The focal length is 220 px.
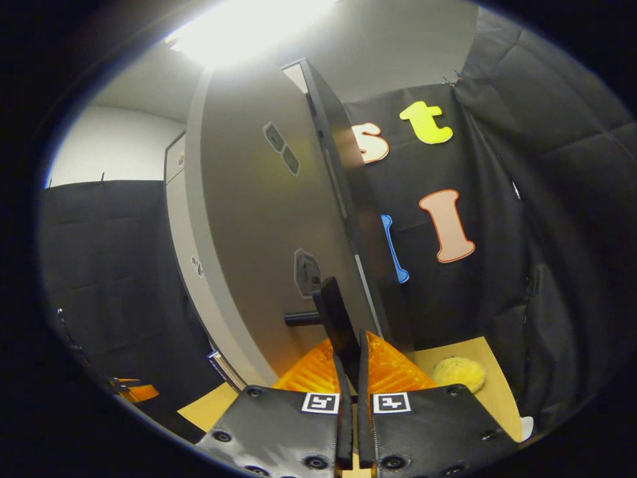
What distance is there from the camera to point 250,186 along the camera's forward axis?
0.135 meters

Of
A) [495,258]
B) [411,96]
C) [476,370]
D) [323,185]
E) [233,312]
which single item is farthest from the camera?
[411,96]

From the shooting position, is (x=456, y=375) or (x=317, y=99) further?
(x=456, y=375)

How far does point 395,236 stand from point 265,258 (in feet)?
2.551

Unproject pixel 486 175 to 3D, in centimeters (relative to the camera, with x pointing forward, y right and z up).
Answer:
(65.8, 69.3, 31.8)

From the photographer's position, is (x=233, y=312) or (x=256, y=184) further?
(x=256, y=184)

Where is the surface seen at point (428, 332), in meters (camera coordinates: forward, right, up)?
(0.785, 0.480, -0.487)

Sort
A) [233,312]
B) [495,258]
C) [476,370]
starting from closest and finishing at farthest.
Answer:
[233,312]
[476,370]
[495,258]

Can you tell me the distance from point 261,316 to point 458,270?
2.884ft

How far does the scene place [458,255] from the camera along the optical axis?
0.733 metres

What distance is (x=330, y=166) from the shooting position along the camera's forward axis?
12.15 inches

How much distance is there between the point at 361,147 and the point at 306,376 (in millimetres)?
963

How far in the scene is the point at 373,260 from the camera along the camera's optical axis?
12.91 inches

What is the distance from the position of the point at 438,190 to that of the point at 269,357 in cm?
88.5

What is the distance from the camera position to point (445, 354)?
2.059 ft

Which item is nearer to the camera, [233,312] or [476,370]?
[233,312]

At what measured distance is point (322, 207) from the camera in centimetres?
24.5

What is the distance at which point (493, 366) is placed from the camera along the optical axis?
40.6cm

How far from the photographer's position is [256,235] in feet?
0.421

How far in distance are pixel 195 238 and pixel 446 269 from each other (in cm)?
89.2

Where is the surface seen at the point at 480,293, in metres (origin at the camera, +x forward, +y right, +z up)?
(0.698, 0.684, -0.267)

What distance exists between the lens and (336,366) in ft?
0.293

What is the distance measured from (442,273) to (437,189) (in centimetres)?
39.8
